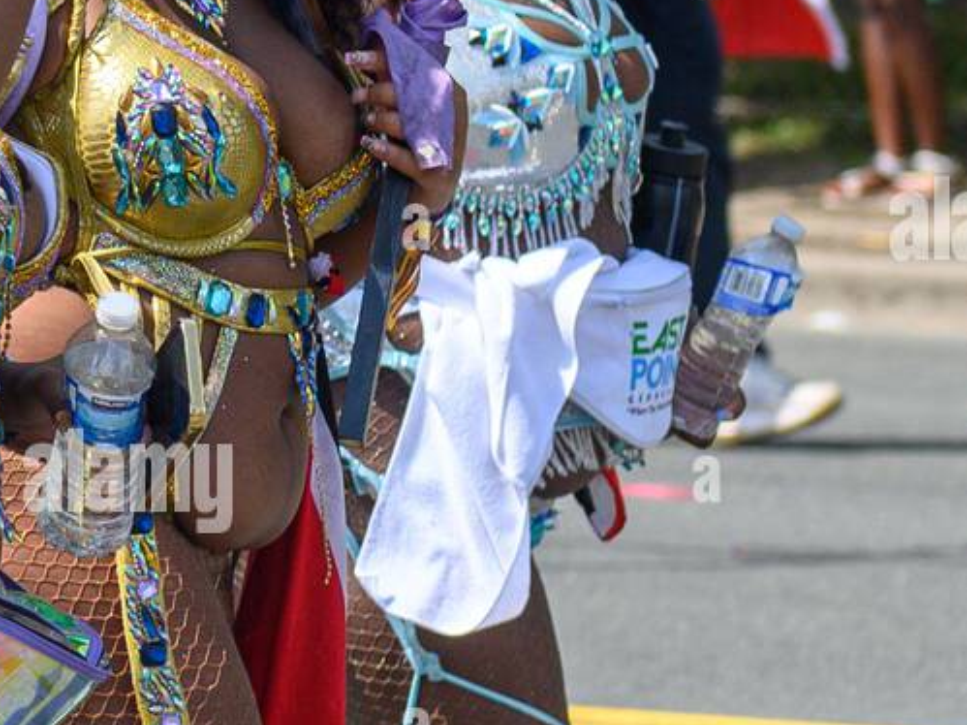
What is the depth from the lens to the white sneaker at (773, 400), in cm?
1950.0
